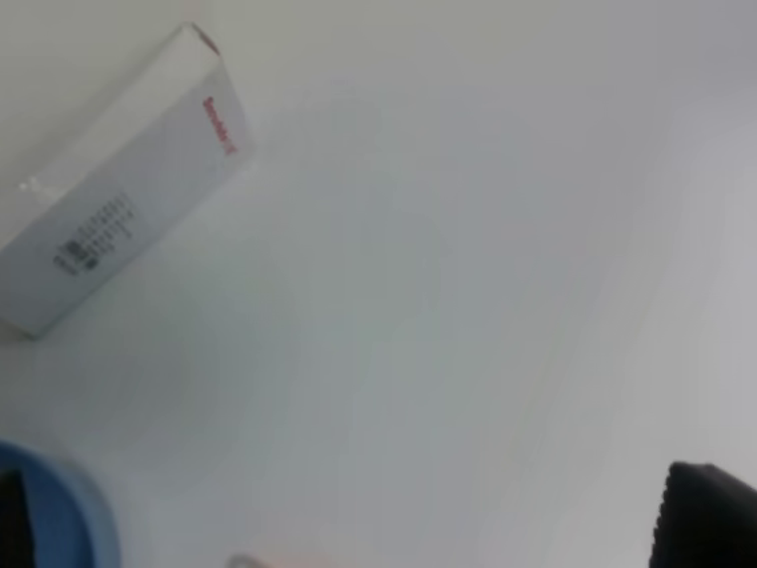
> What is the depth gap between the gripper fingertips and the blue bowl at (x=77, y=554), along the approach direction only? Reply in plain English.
The along-axis distance from the fingertips to the blue bowl works out to 204 mm.
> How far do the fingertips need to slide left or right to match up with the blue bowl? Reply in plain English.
The arm's lateral step to align the jaws with the blue bowl is 111 mm to the left.
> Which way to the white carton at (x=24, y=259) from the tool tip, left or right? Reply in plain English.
Measured against the claw, the white carton lies left.
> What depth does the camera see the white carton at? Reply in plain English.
The range from the camera to the white carton is 344 mm.
